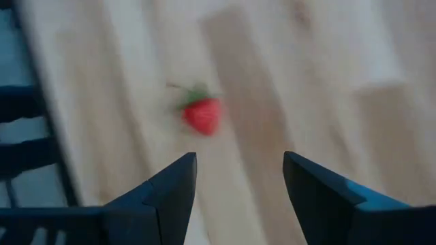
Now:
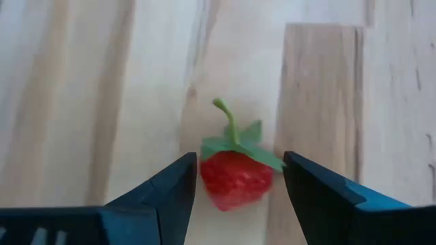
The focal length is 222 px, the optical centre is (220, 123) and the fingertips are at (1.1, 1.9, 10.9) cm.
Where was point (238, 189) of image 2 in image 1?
[208, 122]
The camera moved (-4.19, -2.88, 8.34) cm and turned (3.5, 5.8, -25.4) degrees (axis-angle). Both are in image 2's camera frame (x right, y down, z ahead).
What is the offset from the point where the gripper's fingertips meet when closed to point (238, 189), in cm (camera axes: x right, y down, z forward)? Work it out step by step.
In image 1: (208, 122)
Lens distortion: small
Without the rotation = (208, 122) rotated by (-3.5, -5.8, 25.4) degrees = (185, 125)
Parallax in y = 125 - 189 = -64 px
Pixels from centre = 125 - 123 = 2 px
Depth = (focal length * move down - pixels from centre * move ahead) / parallax = (222 * (-2.88) - 2 * 8.34) / (-64) = (-639.36 - 16.68) / (-64) = -656.04 / (-64) = 10.3 cm
Right of the camera = (x - centre x) * depth / focal length = (238 - 220) * 10.3 / 222 = 0.8 cm
Down from the camera = (y - centre y) * depth / focal length = (189 - 123) * 10.3 / 222 = 3.1 cm
From the fingertips = (right, down, depth) - fingertips = (0.8, 3.1, 10.3) - (1.1, 1.9, 10.9) = (-0.3, 1.2, -0.6) cm
Between the fingers? yes
